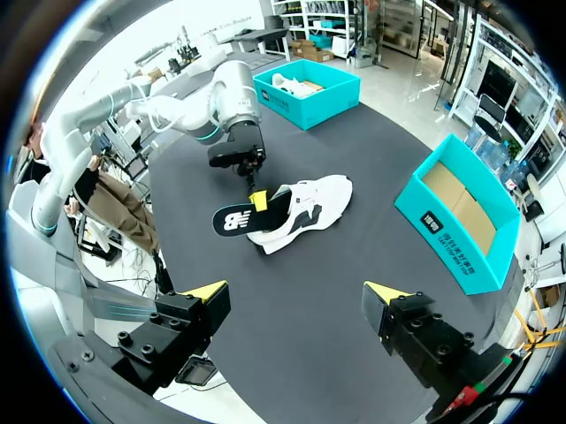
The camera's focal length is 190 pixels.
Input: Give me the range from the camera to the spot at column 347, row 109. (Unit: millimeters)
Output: 653
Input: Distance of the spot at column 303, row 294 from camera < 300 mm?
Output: no
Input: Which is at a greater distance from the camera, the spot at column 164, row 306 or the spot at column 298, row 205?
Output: spot at column 298, row 205
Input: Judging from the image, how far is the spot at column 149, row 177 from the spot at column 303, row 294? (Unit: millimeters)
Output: 860
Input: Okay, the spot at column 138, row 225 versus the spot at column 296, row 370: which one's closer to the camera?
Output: spot at column 296, row 370
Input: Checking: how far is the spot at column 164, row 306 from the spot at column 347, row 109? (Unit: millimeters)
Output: 808
